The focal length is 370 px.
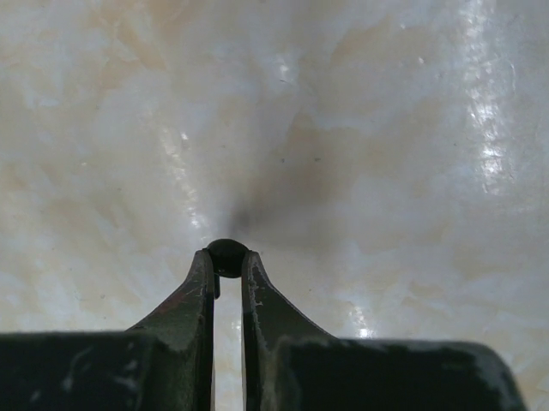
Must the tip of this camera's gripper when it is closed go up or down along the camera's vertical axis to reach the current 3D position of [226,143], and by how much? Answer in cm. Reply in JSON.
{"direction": "up", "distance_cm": 4.6}

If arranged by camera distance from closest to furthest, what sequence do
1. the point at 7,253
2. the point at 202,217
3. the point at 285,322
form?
1. the point at 285,322
2. the point at 202,217
3. the point at 7,253

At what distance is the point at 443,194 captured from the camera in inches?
5.31

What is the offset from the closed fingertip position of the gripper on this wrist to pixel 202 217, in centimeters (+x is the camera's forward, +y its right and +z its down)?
(1.2, -1.4, -1.6)

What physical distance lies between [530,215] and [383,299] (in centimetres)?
6.0

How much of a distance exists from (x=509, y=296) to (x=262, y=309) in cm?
10.8

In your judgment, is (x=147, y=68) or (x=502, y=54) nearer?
(x=502, y=54)

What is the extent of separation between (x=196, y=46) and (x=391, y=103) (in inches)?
2.77

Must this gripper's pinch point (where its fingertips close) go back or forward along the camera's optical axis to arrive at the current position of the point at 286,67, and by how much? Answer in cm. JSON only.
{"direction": "back", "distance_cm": 2.0}

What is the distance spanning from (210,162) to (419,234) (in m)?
0.085

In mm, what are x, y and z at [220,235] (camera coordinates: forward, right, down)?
(162, -24, 13)

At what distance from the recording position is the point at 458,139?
0.127 metres

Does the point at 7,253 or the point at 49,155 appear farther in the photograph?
the point at 7,253

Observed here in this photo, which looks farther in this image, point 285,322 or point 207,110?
point 207,110

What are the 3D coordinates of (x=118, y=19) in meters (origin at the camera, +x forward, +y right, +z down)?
(0.131, -0.057, -0.069)

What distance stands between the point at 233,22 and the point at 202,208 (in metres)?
0.073

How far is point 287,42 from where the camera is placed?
124mm

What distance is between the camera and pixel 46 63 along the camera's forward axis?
5.69 inches

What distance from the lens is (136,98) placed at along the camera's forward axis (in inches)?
5.63

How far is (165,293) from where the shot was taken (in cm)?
18.3

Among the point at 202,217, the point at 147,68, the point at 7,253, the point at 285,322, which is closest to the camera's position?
the point at 285,322

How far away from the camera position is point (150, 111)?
0.144m

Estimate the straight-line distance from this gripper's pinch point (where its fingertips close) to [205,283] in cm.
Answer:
4.2

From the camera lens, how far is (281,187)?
0.146 metres

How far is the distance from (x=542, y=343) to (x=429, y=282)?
4.9 centimetres

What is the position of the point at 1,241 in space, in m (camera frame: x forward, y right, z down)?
(0.195, -0.155, 0.021)

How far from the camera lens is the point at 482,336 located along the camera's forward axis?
15.6 cm
